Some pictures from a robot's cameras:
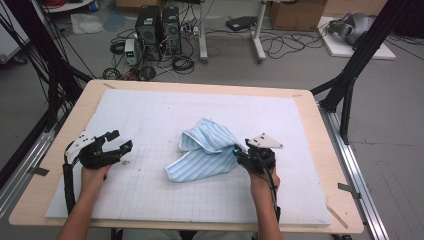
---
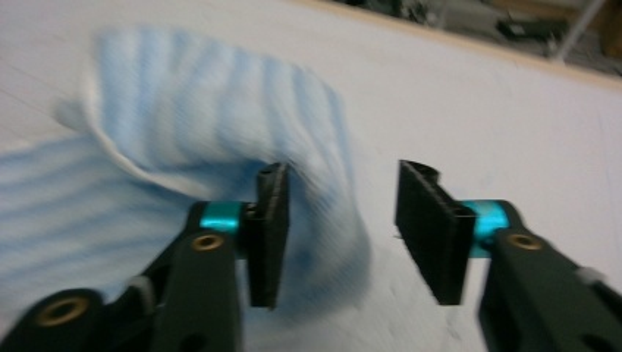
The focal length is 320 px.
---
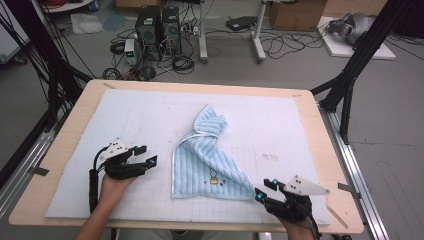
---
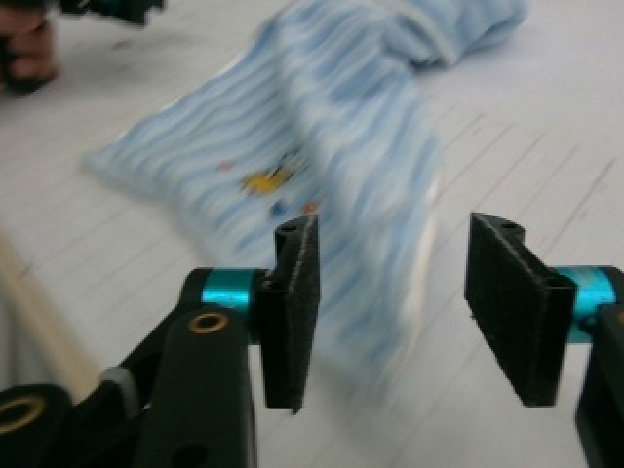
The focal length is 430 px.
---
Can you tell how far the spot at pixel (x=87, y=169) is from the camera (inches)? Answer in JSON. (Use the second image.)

{"value_in": 7.8}

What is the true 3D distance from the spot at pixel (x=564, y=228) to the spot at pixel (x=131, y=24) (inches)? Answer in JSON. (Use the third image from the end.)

{"value_in": 16.5}

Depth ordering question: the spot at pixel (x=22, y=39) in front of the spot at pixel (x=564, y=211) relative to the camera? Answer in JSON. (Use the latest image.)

{"value": false}

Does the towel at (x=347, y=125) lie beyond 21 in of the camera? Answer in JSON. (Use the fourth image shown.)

{"value": false}

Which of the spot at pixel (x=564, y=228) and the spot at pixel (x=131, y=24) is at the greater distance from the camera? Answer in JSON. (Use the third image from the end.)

{"value": "spot at pixel (x=131, y=24)"}

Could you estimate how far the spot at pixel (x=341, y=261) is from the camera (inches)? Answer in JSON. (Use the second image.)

{"value_in": 6.3}

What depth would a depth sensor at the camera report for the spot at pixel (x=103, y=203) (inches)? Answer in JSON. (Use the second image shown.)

{"value_in": 7.2}

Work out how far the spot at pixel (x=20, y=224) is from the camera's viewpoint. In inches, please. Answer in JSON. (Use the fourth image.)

{"value_in": 10.2}

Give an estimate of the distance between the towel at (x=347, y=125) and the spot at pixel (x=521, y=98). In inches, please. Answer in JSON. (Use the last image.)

{"value_in": 4.5}

